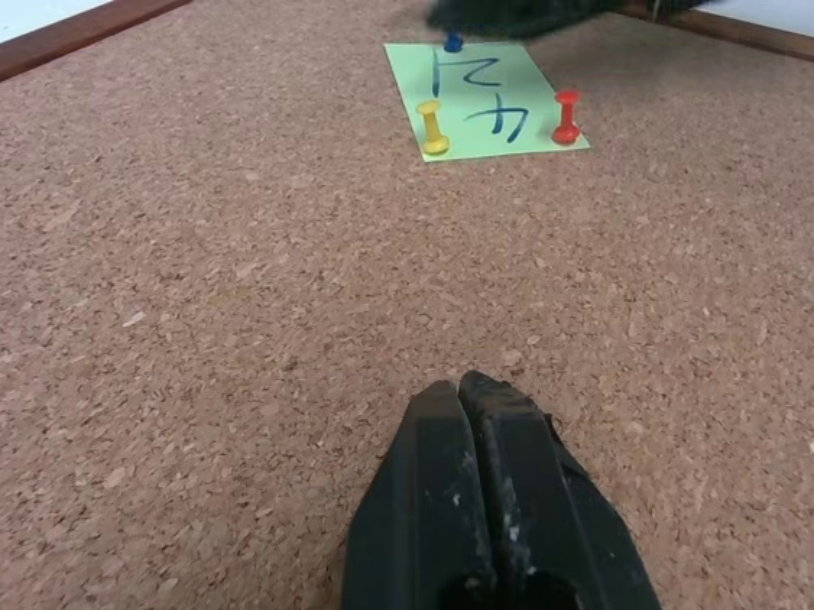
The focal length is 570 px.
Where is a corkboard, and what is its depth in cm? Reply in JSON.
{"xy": [217, 268], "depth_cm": 12.6}
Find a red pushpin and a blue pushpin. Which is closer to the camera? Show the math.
Red pushpin: at (567, 133), depth ≈ 16.3 cm
Blue pushpin: at (454, 42), depth ≈ 19.9 cm
Depths: 16.3 < 19.9
Closer to the camera: red pushpin
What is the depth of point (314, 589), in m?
0.08
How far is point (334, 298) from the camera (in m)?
0.12
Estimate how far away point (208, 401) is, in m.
0.10
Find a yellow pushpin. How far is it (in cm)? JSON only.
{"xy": [438, 143], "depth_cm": 15.7}
